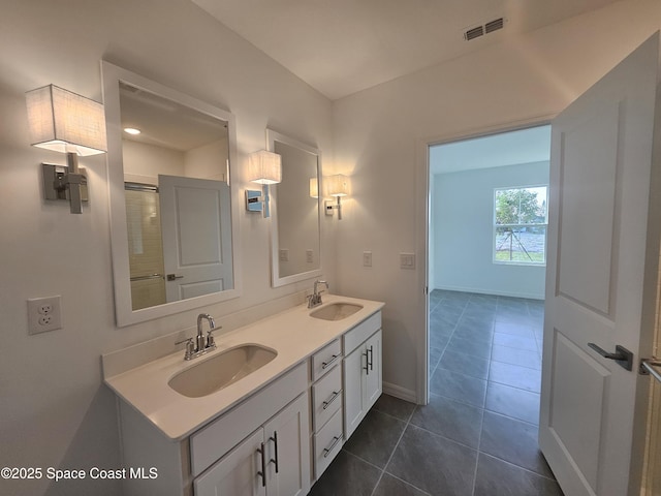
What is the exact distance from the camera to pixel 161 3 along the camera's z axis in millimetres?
1265

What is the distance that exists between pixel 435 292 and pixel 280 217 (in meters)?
4.93

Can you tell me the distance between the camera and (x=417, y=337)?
216cm

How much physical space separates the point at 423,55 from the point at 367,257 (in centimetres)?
159

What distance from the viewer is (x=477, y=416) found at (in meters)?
2.01

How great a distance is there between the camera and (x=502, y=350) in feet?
10.0

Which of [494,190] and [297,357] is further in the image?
[494,190]

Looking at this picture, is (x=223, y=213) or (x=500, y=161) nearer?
(x=223, y=213)

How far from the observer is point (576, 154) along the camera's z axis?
1.31 meters

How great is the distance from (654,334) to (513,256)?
17.2ft

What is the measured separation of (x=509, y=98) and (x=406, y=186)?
851 mm

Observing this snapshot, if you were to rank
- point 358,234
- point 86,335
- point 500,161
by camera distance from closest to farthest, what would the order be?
point 86,335 → point 358,234 → point 500,161

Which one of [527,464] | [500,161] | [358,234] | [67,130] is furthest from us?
[500,161]

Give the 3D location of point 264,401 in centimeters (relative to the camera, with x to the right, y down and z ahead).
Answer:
(-27, 63, 107)

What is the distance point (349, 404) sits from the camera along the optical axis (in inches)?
66.8

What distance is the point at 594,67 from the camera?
4.86 ft

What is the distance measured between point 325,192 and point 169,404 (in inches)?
74.4

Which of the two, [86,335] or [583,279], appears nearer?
[86,335]

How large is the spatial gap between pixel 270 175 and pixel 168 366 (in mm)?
1162

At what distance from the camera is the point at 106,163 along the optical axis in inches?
43.1

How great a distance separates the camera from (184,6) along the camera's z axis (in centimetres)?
135

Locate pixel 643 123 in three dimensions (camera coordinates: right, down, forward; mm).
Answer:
(1121, -445, 931)

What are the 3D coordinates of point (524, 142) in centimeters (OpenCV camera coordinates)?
(286, -156, 384)
